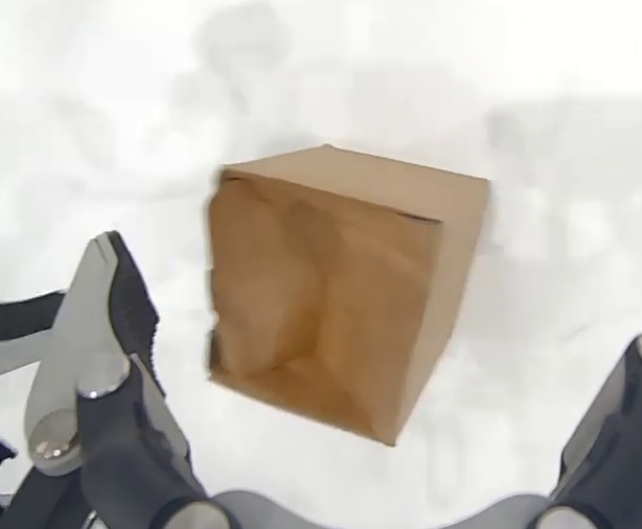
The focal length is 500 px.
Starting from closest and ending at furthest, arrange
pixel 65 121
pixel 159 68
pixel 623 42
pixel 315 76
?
pixel 623 42 → pixel 315 76 → pixel 159 68 → pixel 65 121

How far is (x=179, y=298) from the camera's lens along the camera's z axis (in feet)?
1.069

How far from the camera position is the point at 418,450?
0.914 ft

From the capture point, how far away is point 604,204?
19.4cm

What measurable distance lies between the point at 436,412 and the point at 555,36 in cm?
19.1

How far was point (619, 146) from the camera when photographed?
185 mm

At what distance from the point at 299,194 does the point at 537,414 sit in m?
0.161

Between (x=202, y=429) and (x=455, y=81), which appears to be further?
(x=202, y=429)

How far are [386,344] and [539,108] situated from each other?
116 millimetres

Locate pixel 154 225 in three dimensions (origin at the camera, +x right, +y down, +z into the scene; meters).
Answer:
(-0.101, -0.024, 0.316)

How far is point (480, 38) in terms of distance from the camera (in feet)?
0.645

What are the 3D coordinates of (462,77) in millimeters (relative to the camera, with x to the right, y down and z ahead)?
(58, -80, 206)

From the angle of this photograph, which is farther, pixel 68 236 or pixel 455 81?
pixel 68 236

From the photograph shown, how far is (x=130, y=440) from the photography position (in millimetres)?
79

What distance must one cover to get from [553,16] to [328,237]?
4.99 inches

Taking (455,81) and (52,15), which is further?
(52,15)

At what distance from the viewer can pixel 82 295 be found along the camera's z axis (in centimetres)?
10.5

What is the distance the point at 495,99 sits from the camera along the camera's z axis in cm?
20.2

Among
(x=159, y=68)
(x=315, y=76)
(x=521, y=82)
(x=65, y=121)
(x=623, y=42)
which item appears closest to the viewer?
(x=623, y=42)

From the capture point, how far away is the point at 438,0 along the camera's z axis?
200 millimetres

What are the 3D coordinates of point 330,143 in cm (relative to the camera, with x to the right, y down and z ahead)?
(0.2, -5.9, 24.5)

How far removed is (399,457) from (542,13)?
0.773ft
